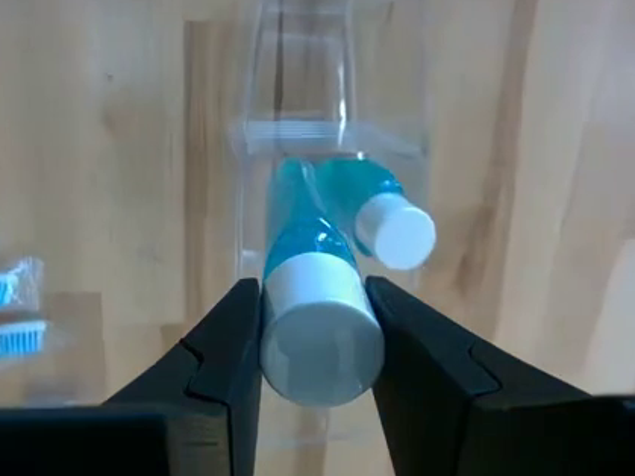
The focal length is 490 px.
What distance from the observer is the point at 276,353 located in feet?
0.28

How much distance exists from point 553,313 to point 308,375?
10.48 inches

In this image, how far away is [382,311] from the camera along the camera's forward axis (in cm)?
9.1

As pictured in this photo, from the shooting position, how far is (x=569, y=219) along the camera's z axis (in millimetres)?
291

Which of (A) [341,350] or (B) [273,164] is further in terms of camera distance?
(B) [273,164]

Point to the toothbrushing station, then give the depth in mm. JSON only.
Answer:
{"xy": [315, 150], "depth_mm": 238}

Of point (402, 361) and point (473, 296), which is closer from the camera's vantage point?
point (402, 361)

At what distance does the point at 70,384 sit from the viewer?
25.1cm

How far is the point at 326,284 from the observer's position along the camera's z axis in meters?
0.09

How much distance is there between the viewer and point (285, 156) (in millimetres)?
234

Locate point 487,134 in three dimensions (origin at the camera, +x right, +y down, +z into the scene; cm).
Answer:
(8.7, -5.4, 26.1)

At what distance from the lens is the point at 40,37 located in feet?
0.64

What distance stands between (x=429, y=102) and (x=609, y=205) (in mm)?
130

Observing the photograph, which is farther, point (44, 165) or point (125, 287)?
point (125, 287)

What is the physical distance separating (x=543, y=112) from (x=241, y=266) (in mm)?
176

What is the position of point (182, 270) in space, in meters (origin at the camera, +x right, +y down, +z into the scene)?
(-0.068, 0.016, 0.243)

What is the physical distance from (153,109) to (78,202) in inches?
2.22

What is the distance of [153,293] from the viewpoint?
9.57 inches
